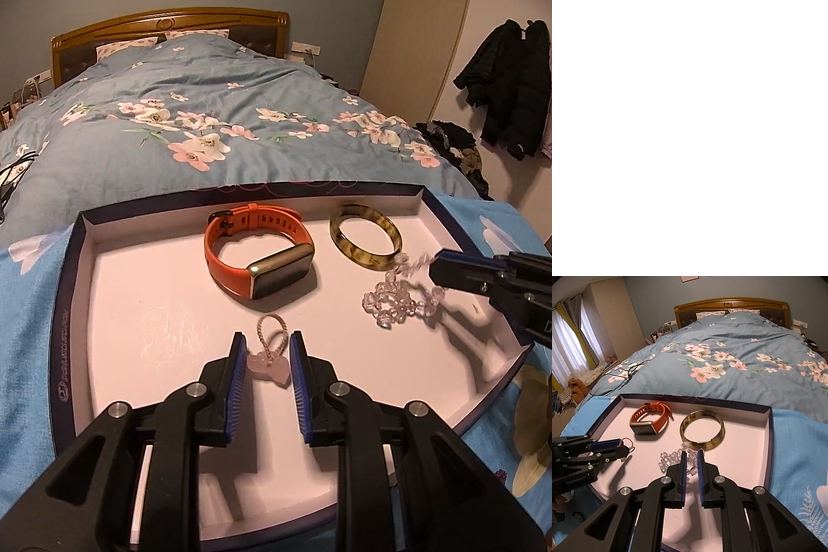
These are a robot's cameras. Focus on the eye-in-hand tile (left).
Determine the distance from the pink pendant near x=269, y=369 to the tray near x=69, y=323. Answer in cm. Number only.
10.6
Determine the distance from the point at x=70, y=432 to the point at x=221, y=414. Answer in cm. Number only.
7.3
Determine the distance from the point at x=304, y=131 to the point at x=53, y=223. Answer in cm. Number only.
57.3
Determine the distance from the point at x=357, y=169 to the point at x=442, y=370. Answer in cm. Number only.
41.3
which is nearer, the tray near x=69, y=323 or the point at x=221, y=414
point at x=221, y=414
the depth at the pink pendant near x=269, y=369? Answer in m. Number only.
0.124
